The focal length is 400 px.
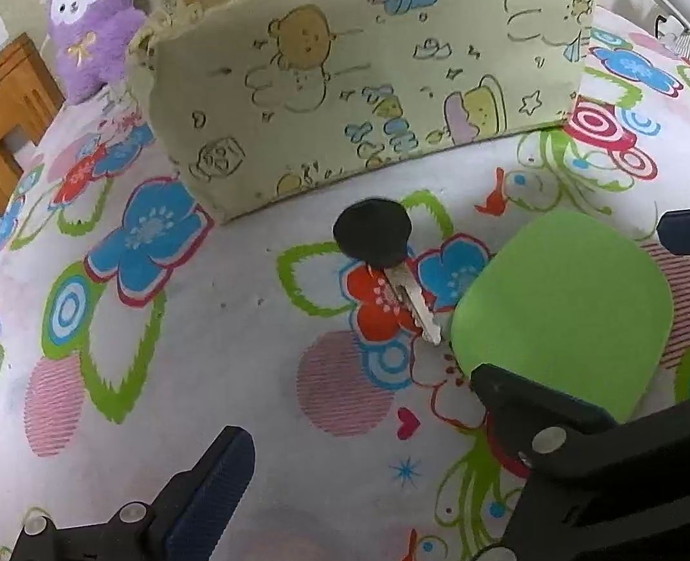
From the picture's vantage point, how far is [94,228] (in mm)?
216

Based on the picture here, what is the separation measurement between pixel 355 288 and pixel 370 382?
3.8 cm

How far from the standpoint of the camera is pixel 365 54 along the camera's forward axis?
128mm

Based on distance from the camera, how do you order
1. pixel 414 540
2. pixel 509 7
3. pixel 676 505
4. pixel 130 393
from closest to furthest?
pixel 676 505 → pixel 414 540 → pixel 509 7 → pixel 130 393

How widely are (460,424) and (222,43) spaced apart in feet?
0.485

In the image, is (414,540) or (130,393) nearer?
(414,540)

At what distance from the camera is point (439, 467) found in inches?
4.31

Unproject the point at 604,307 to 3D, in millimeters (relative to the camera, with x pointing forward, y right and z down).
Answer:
(119, 92, 8)

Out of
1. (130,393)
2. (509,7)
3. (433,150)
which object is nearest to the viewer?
(509,7)

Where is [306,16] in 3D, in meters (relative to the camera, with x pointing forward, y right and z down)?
(0.110, -0.016, -0.088)

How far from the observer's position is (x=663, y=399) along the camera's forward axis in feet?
0.331

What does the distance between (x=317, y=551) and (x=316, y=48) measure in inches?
6.51

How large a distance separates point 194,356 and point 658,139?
0.903 feet

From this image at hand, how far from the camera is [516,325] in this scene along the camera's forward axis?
0.122 metres

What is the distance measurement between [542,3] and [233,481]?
0.202m

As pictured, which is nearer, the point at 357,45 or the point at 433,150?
the point at 357,45

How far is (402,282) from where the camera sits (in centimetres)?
14.4

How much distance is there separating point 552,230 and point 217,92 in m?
0.137

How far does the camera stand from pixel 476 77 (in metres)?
0.146

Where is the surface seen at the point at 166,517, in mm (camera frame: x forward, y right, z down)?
(69, -42, 50)

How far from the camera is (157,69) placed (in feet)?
0.359

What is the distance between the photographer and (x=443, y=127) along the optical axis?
0.549 ft
